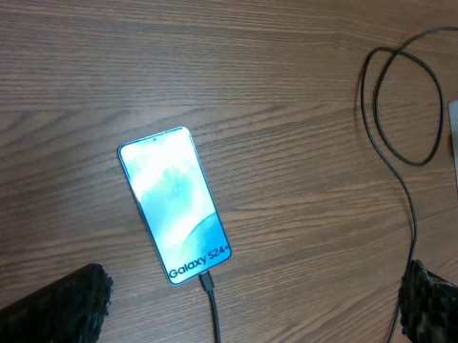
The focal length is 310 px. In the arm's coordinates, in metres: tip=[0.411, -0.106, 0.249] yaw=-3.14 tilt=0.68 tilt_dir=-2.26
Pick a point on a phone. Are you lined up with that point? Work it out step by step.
Phone: pixel (159, 157)
Where the gripper would land, going straight down: (147, 214)
Gap right in the picture ~ 0.010 m
Gap up in the picture ~ 0.059 m
Picture right, in the arm's axes = (cos(yaw), sin(yaw)) = (cos(-3.14), sin(-3.14)) = (-1.000, -0.002)
Picture up, in the arm's axes = (-sin(yaw), cos(yaw)) = (0.002, -1.000)
Move = gap right * picture right + gap up * picture up = 0.010 * (-1.000, -0.002) + 0.059 * (0.002, -1.000) = (-0.010, -0.059) m
New position = tip + move = (0.411, -0.106) + (-0.010, -0.059) = (0.401, -0.165) m
Length of the move = sqrt((-0.010)**2 + (-0.059)**2) = 0.060 m
Lined up (within 0.02 m)? 0.060 >= 0.02, so no
